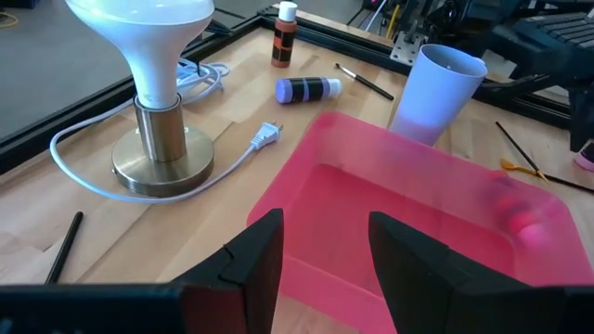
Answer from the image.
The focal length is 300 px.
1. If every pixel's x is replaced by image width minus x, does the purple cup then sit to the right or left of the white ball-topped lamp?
left
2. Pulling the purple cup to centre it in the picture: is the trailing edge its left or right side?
right
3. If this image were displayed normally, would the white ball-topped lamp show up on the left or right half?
left
